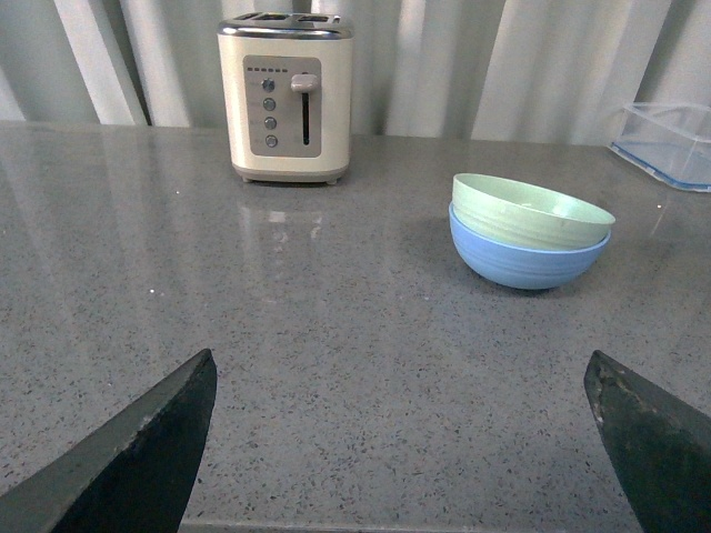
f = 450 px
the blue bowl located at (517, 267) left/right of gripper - Right
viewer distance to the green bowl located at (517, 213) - 13.0 inches
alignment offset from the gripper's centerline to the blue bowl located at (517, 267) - 4.7 inches right and 3.9 inches down
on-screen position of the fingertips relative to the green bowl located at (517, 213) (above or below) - Below
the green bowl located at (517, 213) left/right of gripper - Right
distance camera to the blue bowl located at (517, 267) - 13.6 inches
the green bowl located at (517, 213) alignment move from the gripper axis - 4.4 inches right and 2.3 inches down
